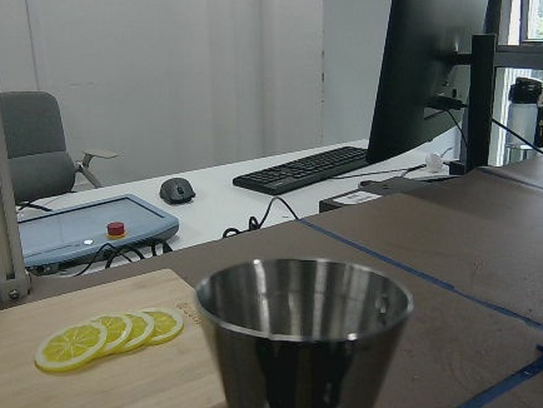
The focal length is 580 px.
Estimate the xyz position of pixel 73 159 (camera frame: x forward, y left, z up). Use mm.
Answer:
(2533, 872, 195)

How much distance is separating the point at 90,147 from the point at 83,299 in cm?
213.9

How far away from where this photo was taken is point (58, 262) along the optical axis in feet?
2.953

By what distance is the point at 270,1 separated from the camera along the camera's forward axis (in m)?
2.487

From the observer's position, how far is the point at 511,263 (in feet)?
2.204

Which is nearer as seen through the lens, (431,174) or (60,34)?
(431,174)

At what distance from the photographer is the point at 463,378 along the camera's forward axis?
1.522 feet

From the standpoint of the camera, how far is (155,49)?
2650 mm

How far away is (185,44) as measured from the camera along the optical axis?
2.732 metres

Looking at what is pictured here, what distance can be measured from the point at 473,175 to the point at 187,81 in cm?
198.4

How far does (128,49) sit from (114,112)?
28.4cm

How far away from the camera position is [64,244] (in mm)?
947

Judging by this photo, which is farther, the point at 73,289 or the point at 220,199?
the point at 220,199

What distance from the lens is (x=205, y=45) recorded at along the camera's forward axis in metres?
2.788

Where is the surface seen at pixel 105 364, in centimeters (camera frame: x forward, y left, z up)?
(45.4, 13.0, -12.6)

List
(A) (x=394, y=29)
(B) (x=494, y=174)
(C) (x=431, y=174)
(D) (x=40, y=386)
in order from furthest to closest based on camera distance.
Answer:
(C) (x=431, y=174), (B) (x=494, y=174), (A) (x=394, y=29), (D) (x=40, y=386)

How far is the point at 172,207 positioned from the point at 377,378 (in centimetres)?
107.9

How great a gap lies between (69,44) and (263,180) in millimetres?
1503

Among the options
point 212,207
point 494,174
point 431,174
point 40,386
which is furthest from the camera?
point 431,174

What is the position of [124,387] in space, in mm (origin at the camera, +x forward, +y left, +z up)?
(426, 108, -135)

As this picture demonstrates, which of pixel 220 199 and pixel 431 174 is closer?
pixel 220 199

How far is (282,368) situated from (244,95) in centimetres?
265.1

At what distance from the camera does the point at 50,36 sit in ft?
7.761
